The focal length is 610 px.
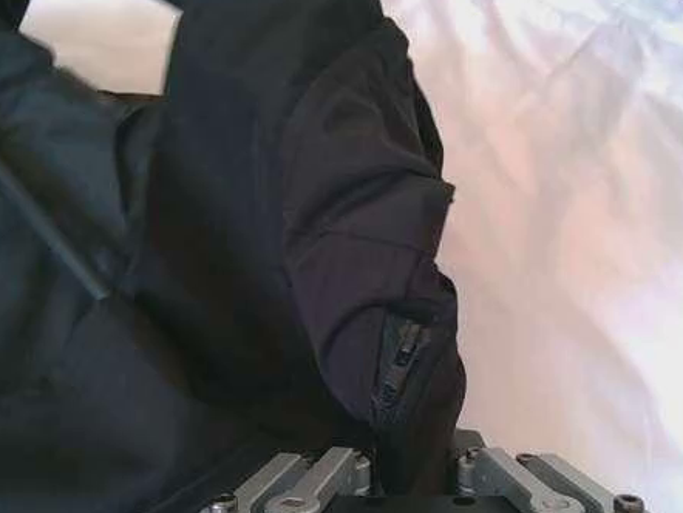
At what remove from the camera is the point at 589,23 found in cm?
83.8

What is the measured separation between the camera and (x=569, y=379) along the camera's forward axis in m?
0.305

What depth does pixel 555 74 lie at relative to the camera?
2.056 feet

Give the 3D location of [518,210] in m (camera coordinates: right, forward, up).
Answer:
(0.118, 0.401, 0.030)

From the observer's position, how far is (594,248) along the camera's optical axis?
393mm

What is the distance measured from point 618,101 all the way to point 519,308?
0.405 meters

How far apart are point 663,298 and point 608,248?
0.049 metres

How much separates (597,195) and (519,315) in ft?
0.562

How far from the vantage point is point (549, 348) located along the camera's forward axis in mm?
316

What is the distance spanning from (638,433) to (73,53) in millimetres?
407

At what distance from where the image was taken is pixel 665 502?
261mm

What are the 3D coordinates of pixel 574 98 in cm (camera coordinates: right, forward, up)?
(22.8, 59.3, 15.5)

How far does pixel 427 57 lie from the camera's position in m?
0.564

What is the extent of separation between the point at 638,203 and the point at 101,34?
0.407m

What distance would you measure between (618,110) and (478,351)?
42.4 cm

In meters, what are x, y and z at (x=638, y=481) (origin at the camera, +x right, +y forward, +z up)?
(0.139, 0.267, -0.105)

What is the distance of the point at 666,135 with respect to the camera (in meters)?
0.591

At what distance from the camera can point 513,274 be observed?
13.91 inches
